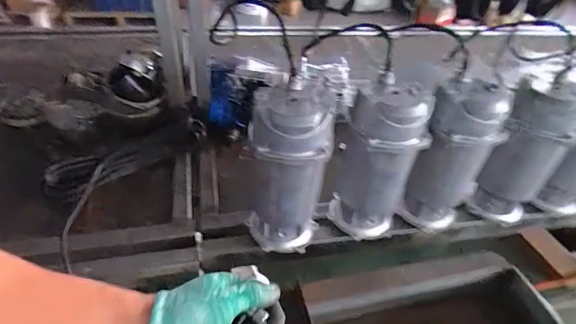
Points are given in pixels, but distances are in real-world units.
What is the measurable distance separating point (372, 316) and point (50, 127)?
86.0cm

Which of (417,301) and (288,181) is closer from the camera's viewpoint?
(288,181)

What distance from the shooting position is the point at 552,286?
1.623 meters

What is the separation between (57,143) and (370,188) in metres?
0.763

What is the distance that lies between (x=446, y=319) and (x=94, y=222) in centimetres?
70.8

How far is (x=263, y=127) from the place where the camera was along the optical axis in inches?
20.95

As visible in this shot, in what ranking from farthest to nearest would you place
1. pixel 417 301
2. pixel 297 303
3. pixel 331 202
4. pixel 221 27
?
pixel 221 27 > pixel 331 202 > pixel 417 301 > pixel 297 303

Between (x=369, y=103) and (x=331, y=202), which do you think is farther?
(x=331, y=202)

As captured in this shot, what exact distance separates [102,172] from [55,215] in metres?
0.118

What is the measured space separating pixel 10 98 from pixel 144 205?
530 mm

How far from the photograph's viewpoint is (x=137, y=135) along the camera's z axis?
92.1cm

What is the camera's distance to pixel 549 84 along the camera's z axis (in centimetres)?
69.3

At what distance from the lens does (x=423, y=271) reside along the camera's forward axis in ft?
2.321

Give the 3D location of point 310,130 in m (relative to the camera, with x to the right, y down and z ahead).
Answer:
(0.032, -0.045, 0.538)

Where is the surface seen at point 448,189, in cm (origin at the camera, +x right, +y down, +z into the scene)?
(31.1, 5.3, 71.9)

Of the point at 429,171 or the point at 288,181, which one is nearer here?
the point at 288,181

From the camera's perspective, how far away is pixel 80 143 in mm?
907

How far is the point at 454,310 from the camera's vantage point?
2.293ft

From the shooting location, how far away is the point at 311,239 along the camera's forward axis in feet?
2.408

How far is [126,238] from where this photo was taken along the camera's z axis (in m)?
0.714

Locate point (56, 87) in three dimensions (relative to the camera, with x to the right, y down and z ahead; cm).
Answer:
(-63.7, -20.4, 102.3)

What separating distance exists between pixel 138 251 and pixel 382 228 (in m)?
0.473

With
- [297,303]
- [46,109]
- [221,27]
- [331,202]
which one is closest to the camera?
[297,303]
